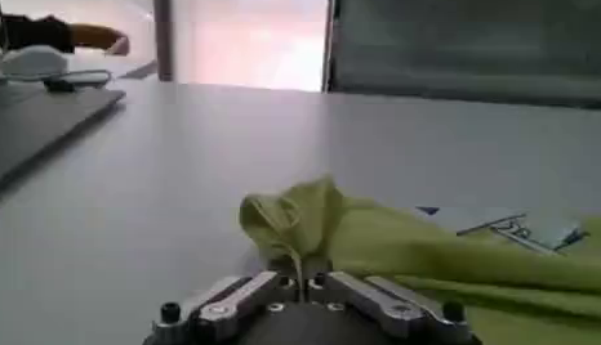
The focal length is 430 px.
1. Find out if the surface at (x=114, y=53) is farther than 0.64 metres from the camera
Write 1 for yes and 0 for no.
1
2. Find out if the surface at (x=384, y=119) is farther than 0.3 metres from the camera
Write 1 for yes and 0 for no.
1
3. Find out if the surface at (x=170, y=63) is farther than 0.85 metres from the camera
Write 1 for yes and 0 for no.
1
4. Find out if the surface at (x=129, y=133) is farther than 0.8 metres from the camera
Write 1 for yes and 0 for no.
0
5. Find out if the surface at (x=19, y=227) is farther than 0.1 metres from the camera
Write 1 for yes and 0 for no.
1
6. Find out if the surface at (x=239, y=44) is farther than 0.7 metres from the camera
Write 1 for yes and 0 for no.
1
